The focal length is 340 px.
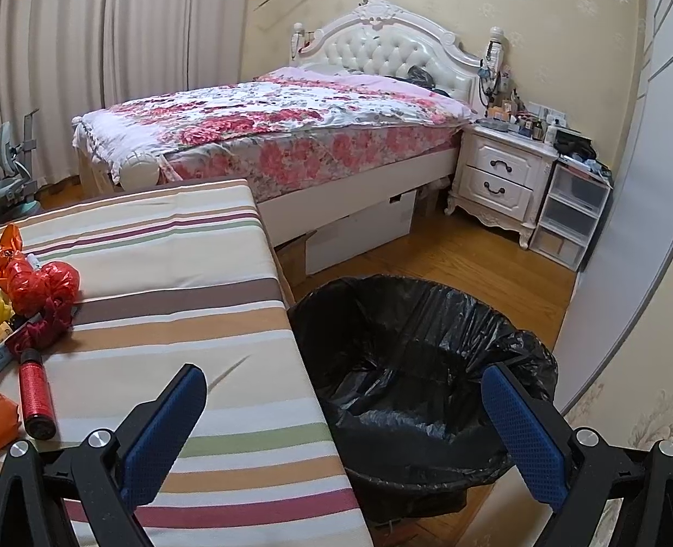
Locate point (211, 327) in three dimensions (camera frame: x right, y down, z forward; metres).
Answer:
(-0.089, 0.038, 0.224)

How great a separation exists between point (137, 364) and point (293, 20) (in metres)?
3.356

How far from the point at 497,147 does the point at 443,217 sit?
0.519 m

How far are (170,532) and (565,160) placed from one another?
5.964 ft

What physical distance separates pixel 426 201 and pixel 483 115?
72.2 centimetres

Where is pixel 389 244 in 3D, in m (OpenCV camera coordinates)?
(0.248, -0.134, 1.560)

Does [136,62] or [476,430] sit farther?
[136,62]

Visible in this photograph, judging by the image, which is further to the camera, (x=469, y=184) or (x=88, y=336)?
(x=469, y=184)

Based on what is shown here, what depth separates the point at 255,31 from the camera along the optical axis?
105.83 inches

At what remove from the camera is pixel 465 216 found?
189.2 cm

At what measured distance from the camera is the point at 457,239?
1645 millimetres

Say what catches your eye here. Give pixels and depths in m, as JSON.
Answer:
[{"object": "bin", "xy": [420, 385], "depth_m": 0.368}]

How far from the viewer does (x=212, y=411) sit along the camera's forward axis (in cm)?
17.0

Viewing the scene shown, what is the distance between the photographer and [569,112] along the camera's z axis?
145.4cm

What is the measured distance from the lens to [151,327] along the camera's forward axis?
0.218 meters

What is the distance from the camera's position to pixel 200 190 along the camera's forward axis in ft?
1.391

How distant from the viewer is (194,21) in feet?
7.164

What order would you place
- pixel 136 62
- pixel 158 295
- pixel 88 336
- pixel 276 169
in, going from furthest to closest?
pixel 136 62 > pixel 276 169 > pixel 158 295 > pixel 88 336
